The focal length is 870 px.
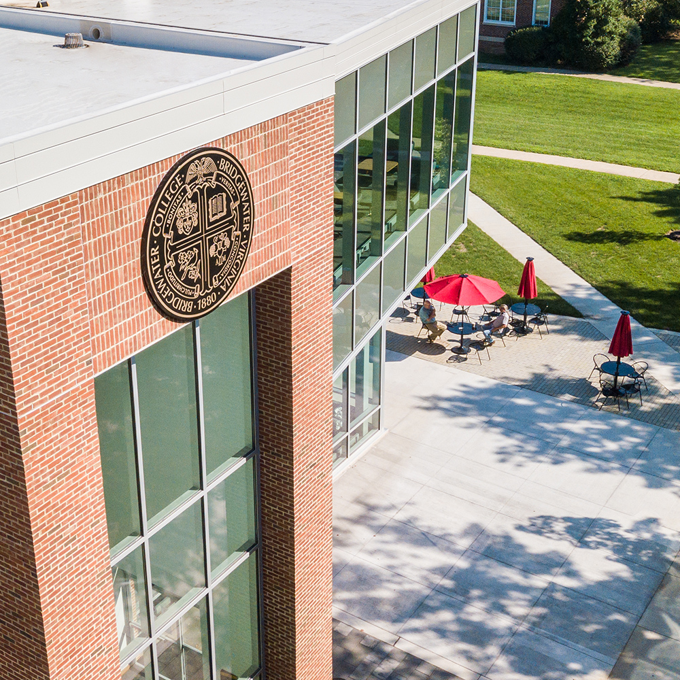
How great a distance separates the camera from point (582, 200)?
33.0 meters

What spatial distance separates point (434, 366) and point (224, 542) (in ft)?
40.6

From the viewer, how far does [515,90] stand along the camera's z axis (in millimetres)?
45125

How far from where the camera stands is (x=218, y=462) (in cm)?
1022

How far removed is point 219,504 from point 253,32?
5.96 metres

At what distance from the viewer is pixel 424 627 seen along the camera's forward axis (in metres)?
14.4

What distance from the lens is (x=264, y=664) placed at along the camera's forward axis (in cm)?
1218

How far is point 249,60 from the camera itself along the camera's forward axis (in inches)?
398

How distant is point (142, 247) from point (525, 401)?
14.8 meters

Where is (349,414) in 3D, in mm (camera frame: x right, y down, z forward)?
(204, 1544, 18109)

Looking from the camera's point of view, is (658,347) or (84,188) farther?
(658,347)

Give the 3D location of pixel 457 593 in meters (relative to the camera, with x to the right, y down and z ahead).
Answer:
(2.04, 4.37, 15.08)

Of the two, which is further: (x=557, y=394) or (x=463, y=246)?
(x=463, y=246)

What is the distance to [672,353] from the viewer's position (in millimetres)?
23141

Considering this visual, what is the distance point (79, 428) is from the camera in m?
7.32

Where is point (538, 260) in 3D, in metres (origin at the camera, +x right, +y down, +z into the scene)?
(6.52, -2.62, 28.62)

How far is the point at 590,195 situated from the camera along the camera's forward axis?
3347 centimetres

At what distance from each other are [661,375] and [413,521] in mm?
8907

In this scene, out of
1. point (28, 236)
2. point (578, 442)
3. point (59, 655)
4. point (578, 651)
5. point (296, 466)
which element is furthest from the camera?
point (578, 442)

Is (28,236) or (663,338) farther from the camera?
(663,338)

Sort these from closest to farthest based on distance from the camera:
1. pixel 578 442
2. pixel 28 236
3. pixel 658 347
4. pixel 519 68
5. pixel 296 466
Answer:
pixel 28 236, pixel 296 466, pixel 578 442, pixel 658 347, pixel 519 68

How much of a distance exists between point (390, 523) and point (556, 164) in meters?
23.6

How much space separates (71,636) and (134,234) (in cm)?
358
